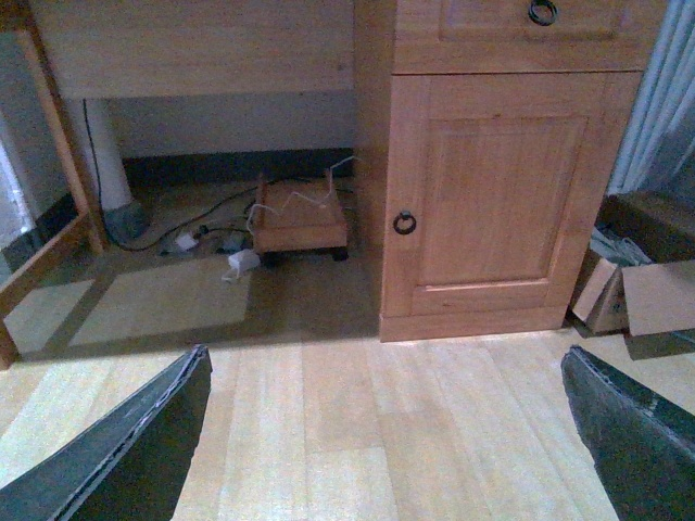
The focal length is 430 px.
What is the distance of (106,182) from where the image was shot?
49.29 inches

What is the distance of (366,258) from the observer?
1.046 m

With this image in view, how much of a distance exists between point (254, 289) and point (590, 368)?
1.083 meters

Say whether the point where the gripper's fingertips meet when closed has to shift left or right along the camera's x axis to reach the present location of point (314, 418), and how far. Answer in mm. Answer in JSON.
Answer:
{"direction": "left", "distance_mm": 67}

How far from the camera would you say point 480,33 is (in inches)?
25.06

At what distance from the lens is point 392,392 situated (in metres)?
0.818

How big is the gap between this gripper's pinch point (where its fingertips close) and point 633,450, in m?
0.051

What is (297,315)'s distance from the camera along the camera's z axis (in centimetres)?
103.5

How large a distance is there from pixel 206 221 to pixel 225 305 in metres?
0.505

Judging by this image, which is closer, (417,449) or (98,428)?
(98,428)

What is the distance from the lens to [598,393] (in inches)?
3.40

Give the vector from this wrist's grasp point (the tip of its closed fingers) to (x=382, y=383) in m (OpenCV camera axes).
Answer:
(0.060, 0.207, 0.738)

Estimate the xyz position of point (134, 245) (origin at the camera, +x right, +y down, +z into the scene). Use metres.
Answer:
(-0.652, -0.061, 1.313)

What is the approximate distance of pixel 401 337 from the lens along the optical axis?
92.6cm

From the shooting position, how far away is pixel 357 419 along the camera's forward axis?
0.764m

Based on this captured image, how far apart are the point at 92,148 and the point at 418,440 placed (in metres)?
1.104

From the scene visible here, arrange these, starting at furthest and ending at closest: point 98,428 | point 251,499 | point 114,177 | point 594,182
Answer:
point 114,177 > point 594,182 > point 251,499 > point 98,428

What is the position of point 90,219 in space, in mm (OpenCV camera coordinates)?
(-731, -131, 1220)

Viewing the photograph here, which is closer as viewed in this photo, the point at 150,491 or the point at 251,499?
the point at 150,491

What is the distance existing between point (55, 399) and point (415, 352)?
0.702m

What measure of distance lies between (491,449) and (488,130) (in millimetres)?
527

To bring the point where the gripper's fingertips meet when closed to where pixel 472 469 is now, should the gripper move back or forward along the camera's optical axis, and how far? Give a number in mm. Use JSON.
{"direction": "forward", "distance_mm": 578}

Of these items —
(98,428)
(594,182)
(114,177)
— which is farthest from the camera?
(114,177)

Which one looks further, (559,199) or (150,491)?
(559,199)

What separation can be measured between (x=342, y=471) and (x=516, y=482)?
268 mm

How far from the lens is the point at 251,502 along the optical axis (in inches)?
24.94

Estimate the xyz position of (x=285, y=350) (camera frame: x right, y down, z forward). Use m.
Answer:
(-0.134, 0.181, 0.926)
